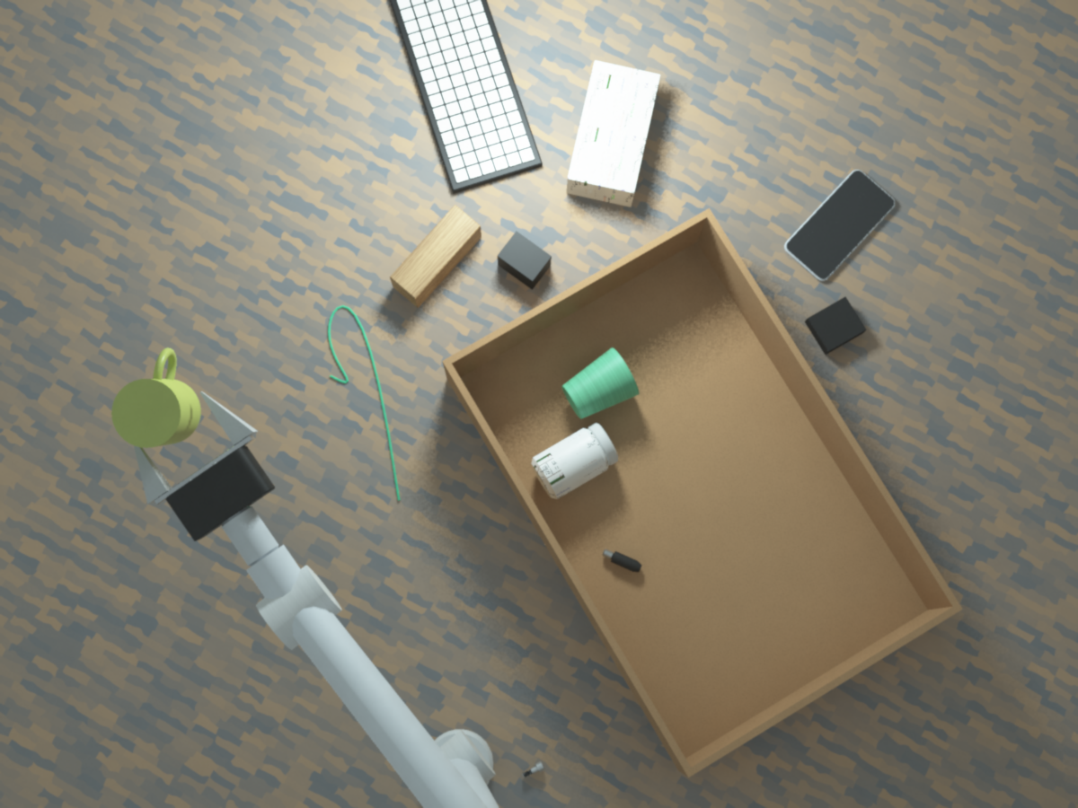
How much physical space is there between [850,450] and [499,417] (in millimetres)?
464

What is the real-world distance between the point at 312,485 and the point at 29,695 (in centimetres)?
45.3

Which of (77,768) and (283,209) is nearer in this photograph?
(77,768)

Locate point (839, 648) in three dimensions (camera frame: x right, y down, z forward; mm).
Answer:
(394, 321, 1970)

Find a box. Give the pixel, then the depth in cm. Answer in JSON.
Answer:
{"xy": [835, 325], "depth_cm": 202.4}

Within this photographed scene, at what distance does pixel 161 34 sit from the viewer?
2108mm

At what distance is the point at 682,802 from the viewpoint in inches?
76.24

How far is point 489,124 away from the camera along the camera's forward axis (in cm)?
207.3

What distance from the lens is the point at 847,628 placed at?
6.477 ft

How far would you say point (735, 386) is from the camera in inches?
79.85

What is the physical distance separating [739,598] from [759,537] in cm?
8.5

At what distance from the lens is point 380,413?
201.9 centimetres

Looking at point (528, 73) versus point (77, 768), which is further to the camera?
point (528, 73)

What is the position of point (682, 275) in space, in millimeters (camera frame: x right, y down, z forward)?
(196, -176, 2054)

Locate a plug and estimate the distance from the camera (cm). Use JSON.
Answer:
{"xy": [622, 560], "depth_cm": 197.0}

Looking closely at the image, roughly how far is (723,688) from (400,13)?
3.367 feet

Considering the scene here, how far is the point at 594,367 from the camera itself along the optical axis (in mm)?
1971

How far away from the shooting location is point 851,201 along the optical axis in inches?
81.47
